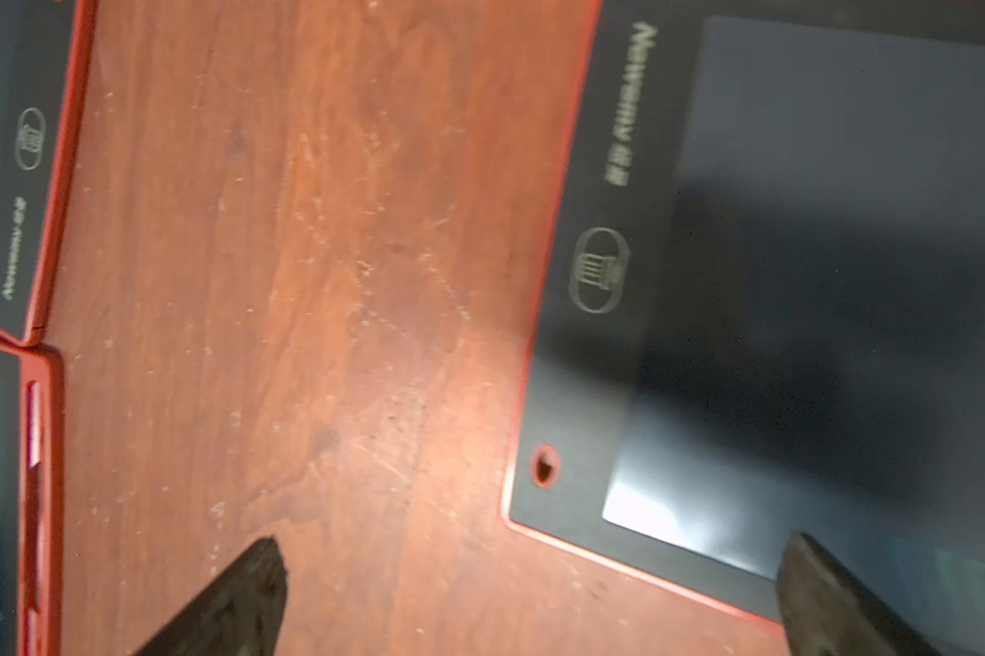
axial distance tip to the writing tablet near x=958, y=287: 4.1 centimetres
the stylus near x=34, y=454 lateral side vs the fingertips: left
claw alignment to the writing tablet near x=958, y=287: 9.0 centimetres right / 3.2 centimetres up
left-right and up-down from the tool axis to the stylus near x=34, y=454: 18.7 centimetres left / 5.9 centimetres down
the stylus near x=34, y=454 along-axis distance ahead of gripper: 8.5 centimetres
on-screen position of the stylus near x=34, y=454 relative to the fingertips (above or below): above
